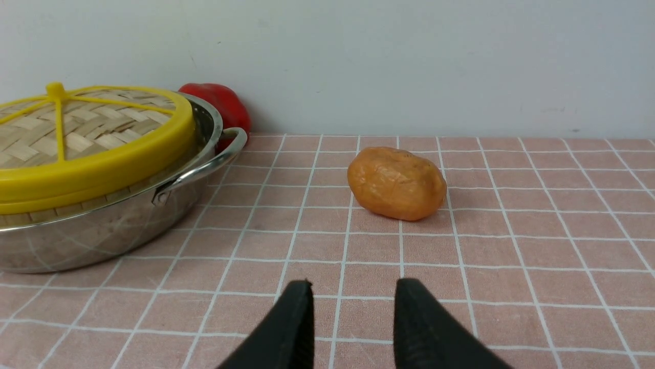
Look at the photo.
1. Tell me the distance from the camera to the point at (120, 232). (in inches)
11.5 inches.
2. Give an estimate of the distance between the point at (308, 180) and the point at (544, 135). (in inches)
9.7 inches.
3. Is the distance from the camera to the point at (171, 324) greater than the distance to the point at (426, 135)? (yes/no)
No.
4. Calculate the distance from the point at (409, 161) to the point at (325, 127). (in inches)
7.0 inches.
